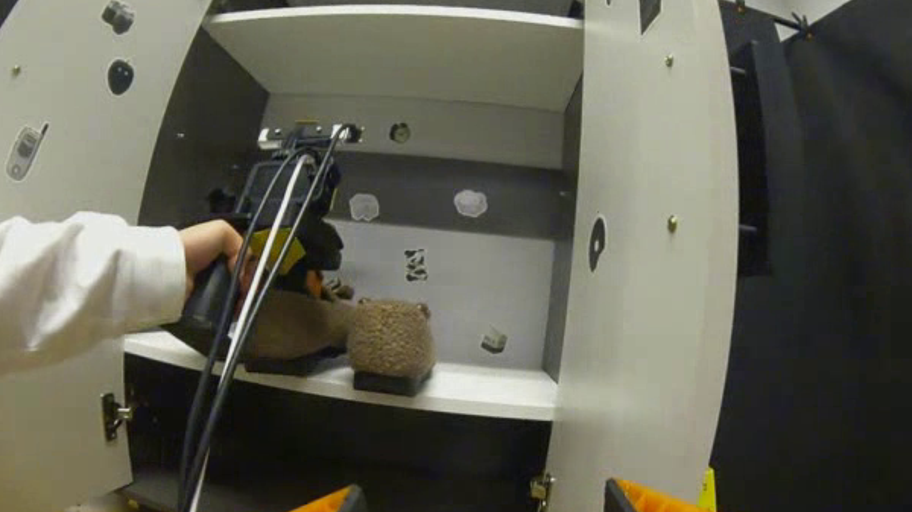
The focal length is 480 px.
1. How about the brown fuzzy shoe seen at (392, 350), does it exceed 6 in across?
Nope
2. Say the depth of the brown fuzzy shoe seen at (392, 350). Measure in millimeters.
Depth: 421 mm.
